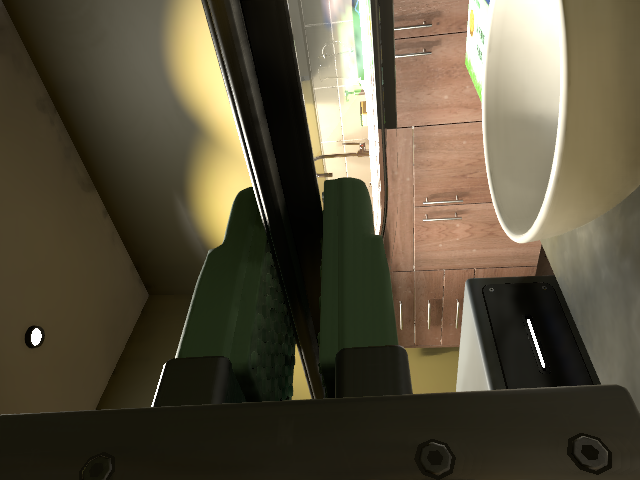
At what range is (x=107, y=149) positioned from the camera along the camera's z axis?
9.118 feet

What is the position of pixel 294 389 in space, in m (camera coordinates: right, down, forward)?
(-0.146, 0.855, 2.782)

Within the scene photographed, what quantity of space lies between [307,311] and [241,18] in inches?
2.78

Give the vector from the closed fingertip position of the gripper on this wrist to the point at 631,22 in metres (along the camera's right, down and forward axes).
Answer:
(0.090, -0.060, 0.005)

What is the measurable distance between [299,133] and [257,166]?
0.042ft

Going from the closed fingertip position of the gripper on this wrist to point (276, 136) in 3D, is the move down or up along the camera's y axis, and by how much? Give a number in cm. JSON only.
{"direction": "up", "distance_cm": 2.0}

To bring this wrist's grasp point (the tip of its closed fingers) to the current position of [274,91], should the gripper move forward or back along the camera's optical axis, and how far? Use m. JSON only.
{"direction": "back", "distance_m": 0.042}

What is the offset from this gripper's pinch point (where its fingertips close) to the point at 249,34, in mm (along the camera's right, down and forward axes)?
(-9, -34, -49)

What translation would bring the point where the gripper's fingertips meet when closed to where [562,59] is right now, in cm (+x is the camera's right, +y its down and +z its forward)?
(7.0, -5.0, 0.4)

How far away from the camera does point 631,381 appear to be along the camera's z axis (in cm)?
22.0

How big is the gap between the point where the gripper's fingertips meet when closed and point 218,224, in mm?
3013

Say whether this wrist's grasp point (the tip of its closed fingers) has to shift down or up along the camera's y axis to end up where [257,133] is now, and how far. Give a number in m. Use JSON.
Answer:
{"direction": "up", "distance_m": 0.018}

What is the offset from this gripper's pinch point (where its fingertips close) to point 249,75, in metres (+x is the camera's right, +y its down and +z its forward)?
(-0.009, -0.026, -0.053)

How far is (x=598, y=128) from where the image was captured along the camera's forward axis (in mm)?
140

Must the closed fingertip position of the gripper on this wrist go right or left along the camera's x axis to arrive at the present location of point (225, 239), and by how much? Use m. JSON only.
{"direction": "left", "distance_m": 0.018}

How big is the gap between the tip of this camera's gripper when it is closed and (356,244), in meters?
0.035

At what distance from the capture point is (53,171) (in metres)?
2.594

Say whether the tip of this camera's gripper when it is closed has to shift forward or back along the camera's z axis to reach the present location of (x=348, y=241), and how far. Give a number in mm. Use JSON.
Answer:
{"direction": "back", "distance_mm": 32}

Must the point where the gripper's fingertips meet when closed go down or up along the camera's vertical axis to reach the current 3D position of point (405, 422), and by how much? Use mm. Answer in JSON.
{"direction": "down", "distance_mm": 24}

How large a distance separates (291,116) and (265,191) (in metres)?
0.015
